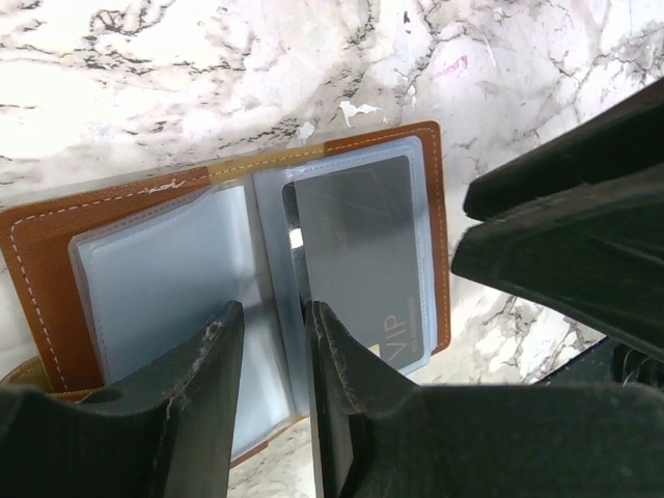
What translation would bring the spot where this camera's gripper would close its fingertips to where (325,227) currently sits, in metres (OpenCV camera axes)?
(0.016, -0.028, 0.007)

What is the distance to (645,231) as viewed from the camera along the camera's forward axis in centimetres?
11.1

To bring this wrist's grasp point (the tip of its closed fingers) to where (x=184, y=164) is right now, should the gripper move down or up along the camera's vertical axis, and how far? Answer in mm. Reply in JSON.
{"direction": "up", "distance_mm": 46}

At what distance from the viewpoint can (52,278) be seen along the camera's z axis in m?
0.113

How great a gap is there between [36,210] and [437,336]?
0.527 feet

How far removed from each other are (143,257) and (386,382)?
0.078m

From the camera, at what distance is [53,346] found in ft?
0.379

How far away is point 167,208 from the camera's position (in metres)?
0.128

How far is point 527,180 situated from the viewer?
0.482ft

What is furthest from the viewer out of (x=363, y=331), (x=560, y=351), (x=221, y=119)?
(x=560, y=351)

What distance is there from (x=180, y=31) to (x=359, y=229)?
86 millimetres

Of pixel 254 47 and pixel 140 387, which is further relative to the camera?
pixel 254 47

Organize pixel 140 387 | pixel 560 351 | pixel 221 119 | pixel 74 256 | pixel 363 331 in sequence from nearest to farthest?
pixel 140 387 → pixel 74 256 → pixel 221 119 → pixel 363 331 → pixel 560 351

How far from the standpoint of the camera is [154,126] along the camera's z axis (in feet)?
0.417

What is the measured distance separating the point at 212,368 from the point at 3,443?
6.0cm

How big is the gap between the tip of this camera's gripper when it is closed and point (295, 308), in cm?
1.1

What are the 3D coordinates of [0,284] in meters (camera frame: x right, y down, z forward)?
(-0.086, 0.009, 0.110)

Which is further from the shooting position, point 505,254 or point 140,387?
point 505,254

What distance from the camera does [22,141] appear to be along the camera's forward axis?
108mm

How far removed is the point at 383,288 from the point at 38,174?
120mm

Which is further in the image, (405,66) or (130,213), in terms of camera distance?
(405,66)

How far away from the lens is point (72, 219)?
11.3 cm

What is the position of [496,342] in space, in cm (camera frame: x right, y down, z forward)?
(9.4, 5.4, 26.4)

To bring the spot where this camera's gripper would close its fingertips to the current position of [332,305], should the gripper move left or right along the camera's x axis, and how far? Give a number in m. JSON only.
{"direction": "right", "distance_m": 0.019}

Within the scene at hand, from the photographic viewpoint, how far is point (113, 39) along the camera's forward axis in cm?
11.7

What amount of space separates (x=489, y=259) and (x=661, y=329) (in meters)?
0.045

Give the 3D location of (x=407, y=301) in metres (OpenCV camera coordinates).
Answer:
(0.030, 0.021, 0.182)
